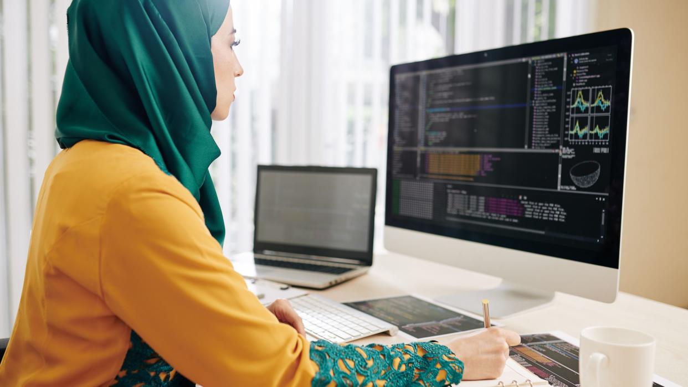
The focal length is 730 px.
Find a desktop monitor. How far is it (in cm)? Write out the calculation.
Pixel: (514, 167)
Opposite edges: (477, 309), (542, 41)
Apparent span = sqrt((542 - 477)^2 + (309 - 41)^2) = 276 px
True span ≈ 50.1 cm
Distance = focal length * true span / apparent span = 730 * 50.1 / 276 = 132.5 cm
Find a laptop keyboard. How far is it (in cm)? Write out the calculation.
Pixel: (302, 266)
Opposite edges: (253, 261), (352, 269)
Apparent span = sqrt((352 - 253)^2 + (269 - 261)^2) = 99 px
True span ≈ 21.7 cm
Distance = focal length * true span / apparent span = 730 * 21.7 / 99 = 160.0 cm
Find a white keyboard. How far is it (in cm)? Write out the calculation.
Pixel: (337, 320)
Opposite edges: (289, 301), (395, 334)
Apparent span = sqrt((395 - 289)^2 + (334 - 301)^2) = 111 px
True span ≈ 18.9 cm
Distance = focal length * true span / apparent span = 730 * 18.9 / 111 = 124.3 cm
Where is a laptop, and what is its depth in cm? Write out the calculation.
Pixel: (312, 225)
Opposite edges: (239, 272), (376, 182)
Apparent span = sqrt((376 - 239)^2 + (272 - 182)^2) = 164 px
True span ≈ 37.4 cm
Distance = focal length * true span / apparent span = 730 * 37.4 / 164 = 166.5 cm
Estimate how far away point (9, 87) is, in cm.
185.6
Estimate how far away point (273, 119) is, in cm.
228.0
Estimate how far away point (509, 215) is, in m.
1.344
